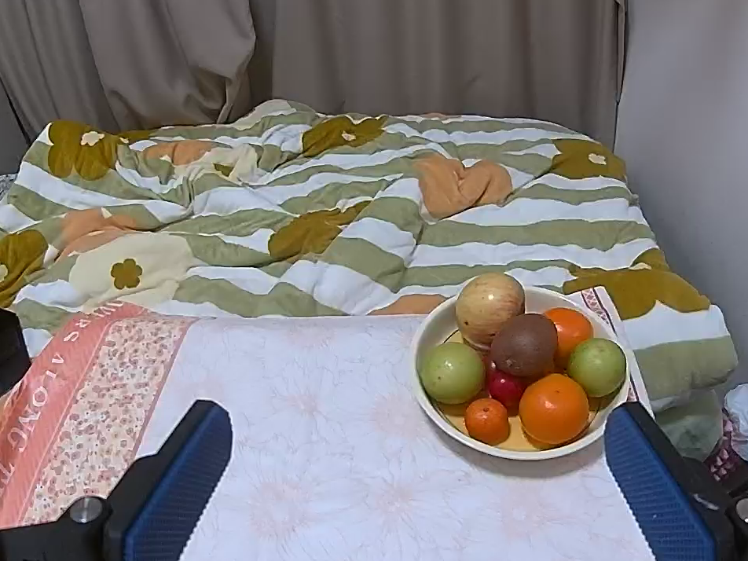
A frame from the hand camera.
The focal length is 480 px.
To bring the brown kiwi to the horizontal middle of the image, push it to the left.
Relative to the brown kiwi at [523, 349], the white bowl at [436, 328] is, in the camera's directions, 0.067 m left, 0.009 m up and 0.084 m forward.
